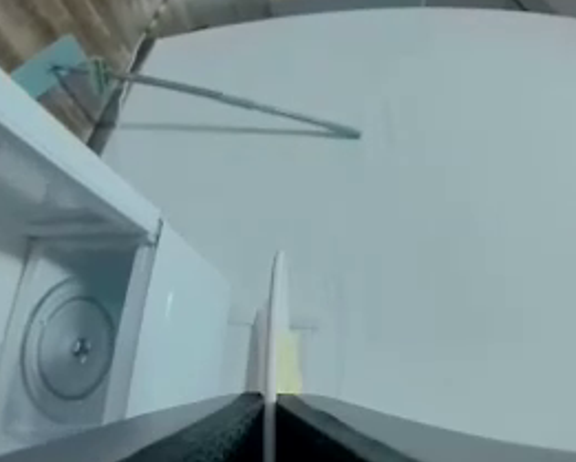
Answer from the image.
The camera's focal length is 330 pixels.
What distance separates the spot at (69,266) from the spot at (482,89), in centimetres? ~112.2cm
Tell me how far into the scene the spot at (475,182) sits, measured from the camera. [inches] ~29.5in
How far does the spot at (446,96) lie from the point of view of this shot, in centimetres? ~89.1cm
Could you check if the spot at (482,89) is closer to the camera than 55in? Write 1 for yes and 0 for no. 1
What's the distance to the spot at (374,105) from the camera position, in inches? ~35.7in
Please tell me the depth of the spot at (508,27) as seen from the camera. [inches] ~40.5in
